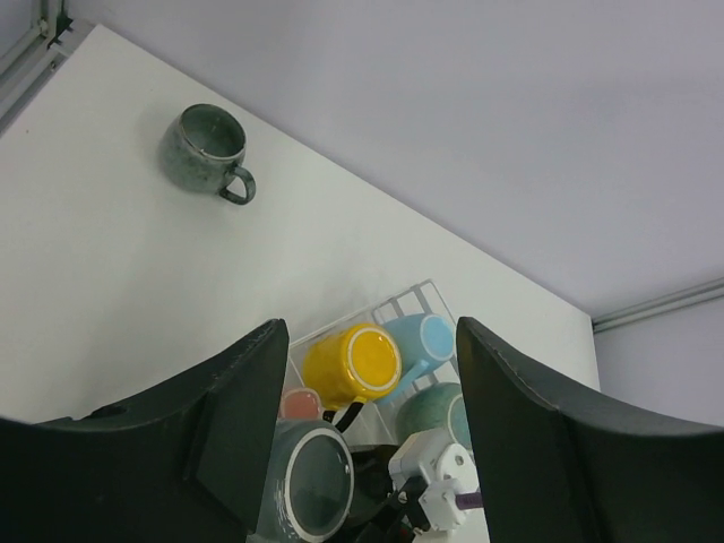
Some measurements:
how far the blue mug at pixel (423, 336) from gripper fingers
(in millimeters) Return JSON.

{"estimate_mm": 369}

